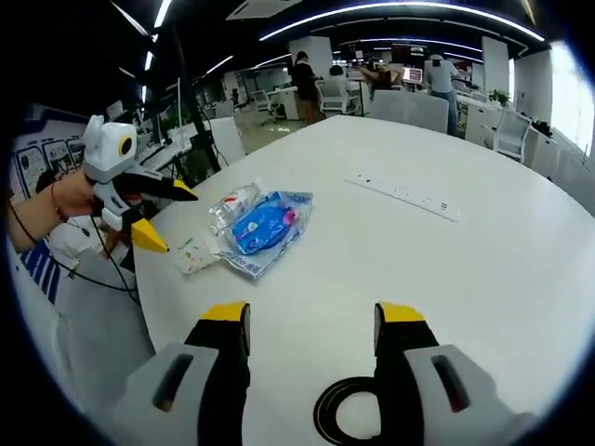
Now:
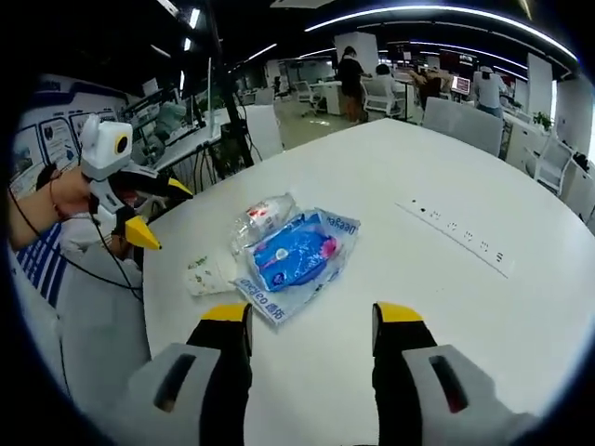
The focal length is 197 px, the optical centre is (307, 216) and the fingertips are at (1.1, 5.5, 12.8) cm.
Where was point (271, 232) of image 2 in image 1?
[243, 214]
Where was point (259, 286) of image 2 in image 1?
[238, 253]
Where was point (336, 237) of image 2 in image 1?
[294, 207]
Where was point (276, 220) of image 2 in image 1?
[246, 204]
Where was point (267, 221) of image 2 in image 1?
[238, 205]
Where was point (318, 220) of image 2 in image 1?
[279, 197]
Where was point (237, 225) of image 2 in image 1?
[215, 211]
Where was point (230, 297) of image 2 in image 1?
[215, 269]
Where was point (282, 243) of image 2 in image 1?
[252, 218]
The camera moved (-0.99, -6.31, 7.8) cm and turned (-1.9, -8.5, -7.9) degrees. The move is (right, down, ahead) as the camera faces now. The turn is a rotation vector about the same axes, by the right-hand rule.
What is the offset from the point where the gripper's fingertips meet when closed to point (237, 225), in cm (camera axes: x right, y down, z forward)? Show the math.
Match in image 1: (215, 211)
Lens distortion: too large to triangulate
Depth ≈ 34.3 cm
Right of the camera ≈ -12.8 cm
Down from the camera ≈ 1.5 cm
Offset = (right, down, depth) − fingertips = (-12.8, 1.5, 34.3) − (1.1, 5.5, 12.8) = (-13.9, -4.0, 21.5) cm
Is that point where the fingertips would close? no
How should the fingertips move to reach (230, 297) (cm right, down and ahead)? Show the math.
Match in image 1: (215, 269)
Lens distortion: too large to triangulate
Depth ≈ 28.0 cm
Right of the camera ≈ -12.5 cm
Down from the camera ≈ 13.0 cm
Offset = (right, down, depth) − fingertips = (-12.5, 13.0, 28.0) − (1.1, 5.5, 12.8) = (-13.6, 7.5, 15.2) cm
Is that point where the fingertips would close? no
